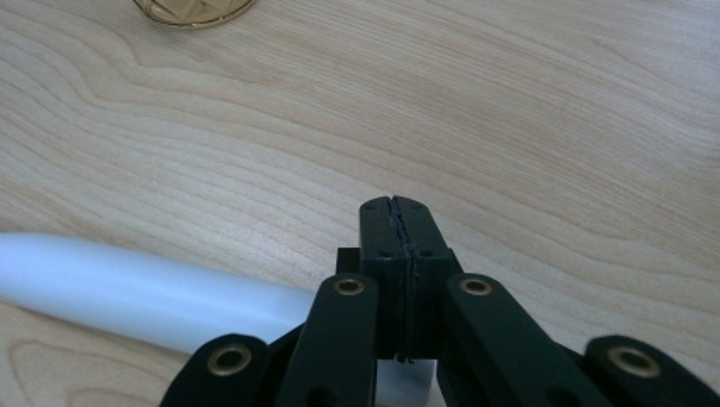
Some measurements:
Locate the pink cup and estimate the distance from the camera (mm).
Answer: I'd need a view that shows the pink cup, and this one doesn't.
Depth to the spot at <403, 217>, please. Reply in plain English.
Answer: The spot at <403, 217> sits 94mm from the camera.
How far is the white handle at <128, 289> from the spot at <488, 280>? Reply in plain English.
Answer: As the crow flies, the white handle at <128, 289> to the spot at <488, 280> is 106mm.
